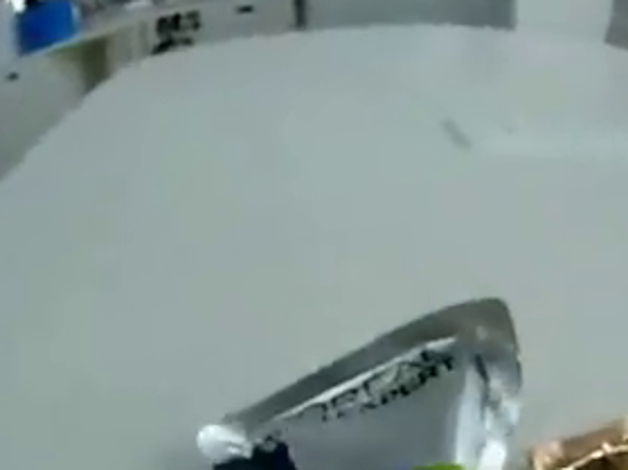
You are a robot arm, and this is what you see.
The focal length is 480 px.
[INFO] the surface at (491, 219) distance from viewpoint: 255 millimetres.
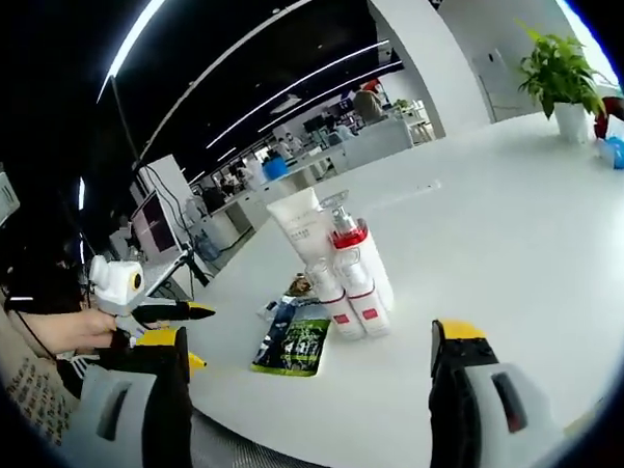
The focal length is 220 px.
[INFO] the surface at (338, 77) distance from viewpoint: 4284 millimetres.
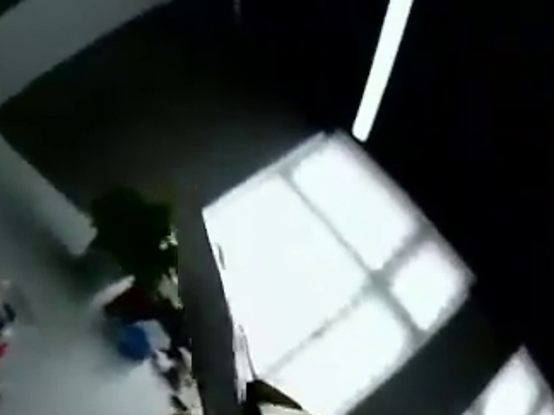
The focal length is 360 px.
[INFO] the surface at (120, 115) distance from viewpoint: 2696 millimetres.
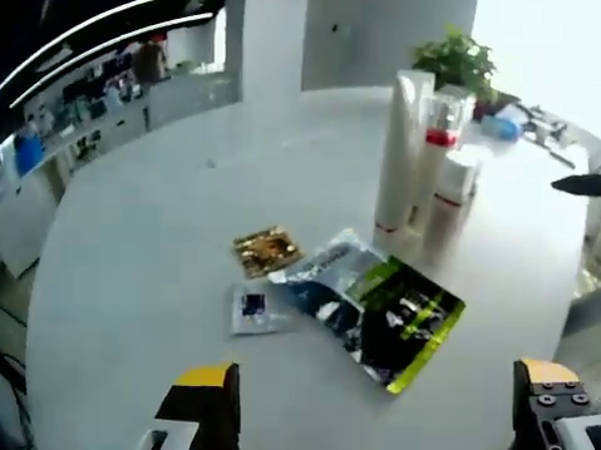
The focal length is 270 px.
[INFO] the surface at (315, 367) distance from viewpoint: 183 millimetres.
